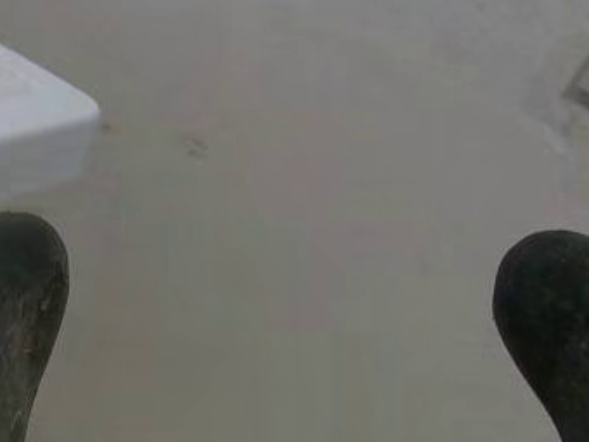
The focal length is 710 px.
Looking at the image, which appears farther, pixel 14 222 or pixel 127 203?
pixel 127 203

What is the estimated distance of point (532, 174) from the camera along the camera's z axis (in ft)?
1.389

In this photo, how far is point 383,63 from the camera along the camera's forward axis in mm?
436

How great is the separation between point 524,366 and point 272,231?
398 mm

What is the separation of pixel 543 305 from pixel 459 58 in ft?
1.143

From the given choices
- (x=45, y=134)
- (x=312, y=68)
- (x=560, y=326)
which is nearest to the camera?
(x=560, y=326)

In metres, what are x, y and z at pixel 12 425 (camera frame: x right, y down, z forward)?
(-0.033, 0.024, 0.082)

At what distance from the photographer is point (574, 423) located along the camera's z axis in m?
0.090

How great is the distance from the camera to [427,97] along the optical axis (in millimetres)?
433

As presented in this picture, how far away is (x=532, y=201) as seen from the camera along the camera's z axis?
1.403ft

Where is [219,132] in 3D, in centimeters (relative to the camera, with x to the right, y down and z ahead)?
(-5.3, -6.3, 49.0)

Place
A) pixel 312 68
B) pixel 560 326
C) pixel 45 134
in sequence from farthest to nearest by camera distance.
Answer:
1. pixel 312 68
2. pixel 45 134
3. pixel 560 326

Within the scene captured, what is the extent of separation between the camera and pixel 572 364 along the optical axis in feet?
0.290

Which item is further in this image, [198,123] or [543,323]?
[198,123]

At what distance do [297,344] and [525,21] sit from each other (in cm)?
26.4

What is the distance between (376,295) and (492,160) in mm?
119

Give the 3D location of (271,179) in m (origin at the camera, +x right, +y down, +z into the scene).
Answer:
(-0.016, -0.029, 0.486)

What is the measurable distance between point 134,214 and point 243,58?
15.3 centimetres

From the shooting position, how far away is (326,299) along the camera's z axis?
19.49 inches

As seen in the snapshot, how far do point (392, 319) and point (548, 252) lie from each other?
0.392 meters

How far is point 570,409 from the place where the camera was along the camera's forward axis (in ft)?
0.294

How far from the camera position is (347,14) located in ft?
1.430

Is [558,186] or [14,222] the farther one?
[558,186]
